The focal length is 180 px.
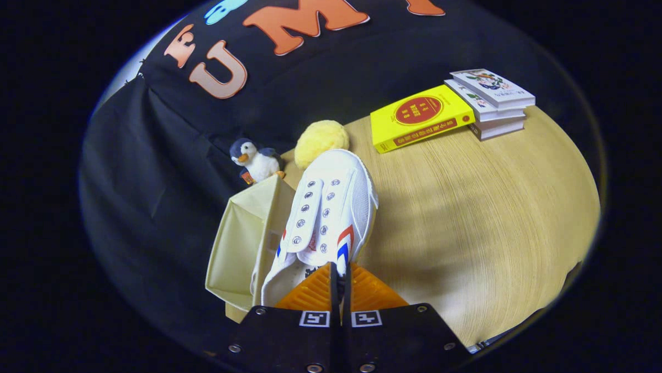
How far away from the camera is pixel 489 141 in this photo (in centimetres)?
21.0

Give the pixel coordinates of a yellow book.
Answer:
[420,117]

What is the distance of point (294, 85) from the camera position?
459 millimetres

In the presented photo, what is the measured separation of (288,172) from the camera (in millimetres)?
476

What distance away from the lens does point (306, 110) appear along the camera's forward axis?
514 mm

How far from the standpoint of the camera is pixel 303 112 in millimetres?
517

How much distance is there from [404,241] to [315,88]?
49.8 centimetres

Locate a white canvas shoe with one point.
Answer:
[326, 209]

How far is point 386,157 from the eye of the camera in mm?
316

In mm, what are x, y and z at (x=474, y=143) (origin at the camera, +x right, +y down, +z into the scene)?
(241, -86, 228)

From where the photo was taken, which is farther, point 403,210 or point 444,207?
point 403,210

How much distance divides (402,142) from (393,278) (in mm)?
253

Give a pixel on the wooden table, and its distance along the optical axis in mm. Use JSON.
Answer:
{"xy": [478, 215], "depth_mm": 169}

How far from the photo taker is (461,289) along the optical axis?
0.410 ft

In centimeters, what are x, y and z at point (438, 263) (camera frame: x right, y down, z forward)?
(12.2, 10.1, 16.3)

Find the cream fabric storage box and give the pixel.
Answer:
[240, 248]

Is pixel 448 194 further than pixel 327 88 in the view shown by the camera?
No

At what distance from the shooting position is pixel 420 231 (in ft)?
0.663

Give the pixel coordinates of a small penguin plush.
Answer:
(256, 160)

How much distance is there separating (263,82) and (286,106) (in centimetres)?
12.9

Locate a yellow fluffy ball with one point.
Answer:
(321, 141)

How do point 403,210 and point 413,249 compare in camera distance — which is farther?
point 403,210

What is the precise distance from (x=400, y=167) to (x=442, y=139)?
0.105 meters
